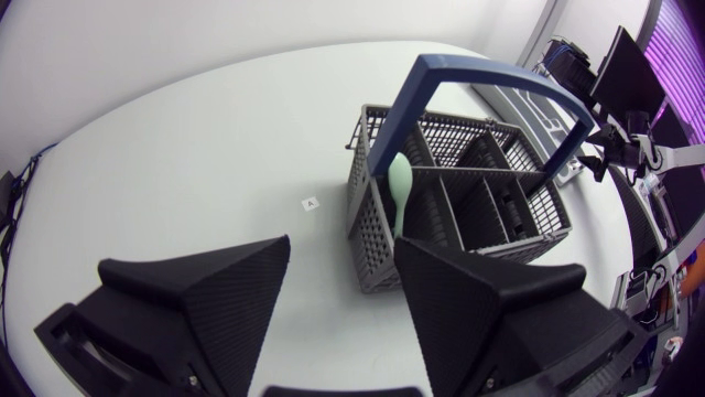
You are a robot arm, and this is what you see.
How much larger is the depth of the surface at column 323, row 234 than that of the surface at column 378, row 212? I need it in inches. Return JSON.
Answer: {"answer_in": 3.9}
Distance of the surface at column 155, row 86 from camera < 30 in? Return JSON.
Answer: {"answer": true}
depth from camera for the surface at column 208, row 138
I need it in inches. Return JSON.
Answer: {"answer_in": 12.9}
I need the actual distance from the surface at column 208, row 138 to the surface at column 155, row 86, not the on-screen one. I need it in inches. Return JSON.
Answer: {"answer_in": 9.6}
